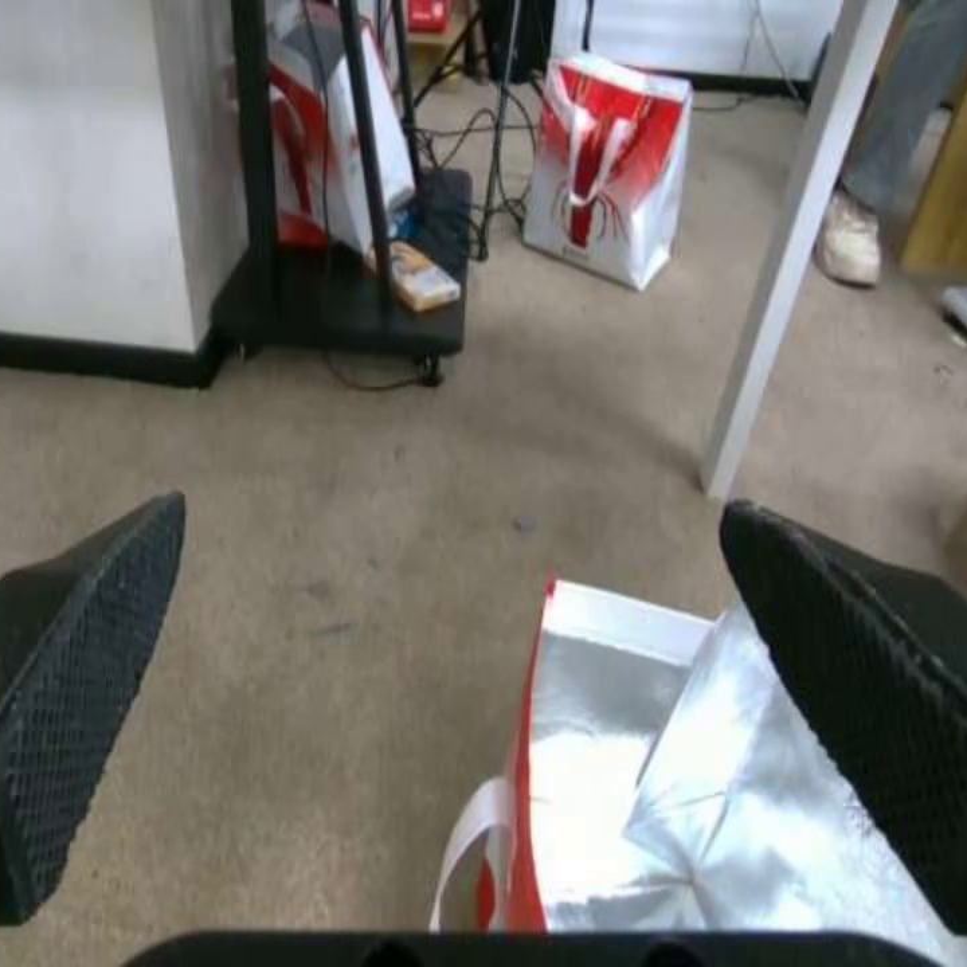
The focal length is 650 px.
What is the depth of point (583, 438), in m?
1.015
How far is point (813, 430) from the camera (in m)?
1.055
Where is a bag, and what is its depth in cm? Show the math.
Location: (614, 122)
Edge pixels: (535, 160), (681, 181)
Size in the image = √((681 - 535)² + (181 - 160)²) = 148 px
Physical size ≈ 29.9 cm
Depth = focal length · physical size / size in the image = 650 · 29.9 / 148 = 131.3 cm
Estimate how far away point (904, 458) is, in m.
1.016
